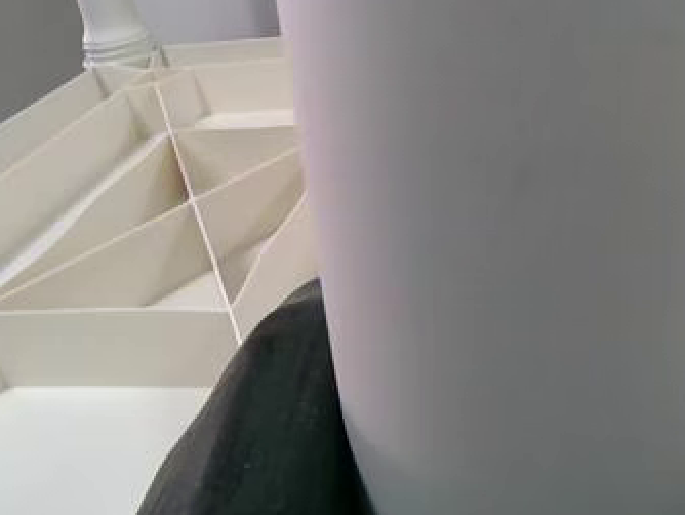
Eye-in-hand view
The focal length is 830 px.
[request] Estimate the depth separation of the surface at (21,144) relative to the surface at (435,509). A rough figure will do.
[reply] approx. 0.47 m
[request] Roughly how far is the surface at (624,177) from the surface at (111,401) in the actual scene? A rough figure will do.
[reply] approx. 0.27 m
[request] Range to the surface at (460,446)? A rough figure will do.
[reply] approx. 0.06 m
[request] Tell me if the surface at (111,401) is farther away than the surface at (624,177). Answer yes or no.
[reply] yes
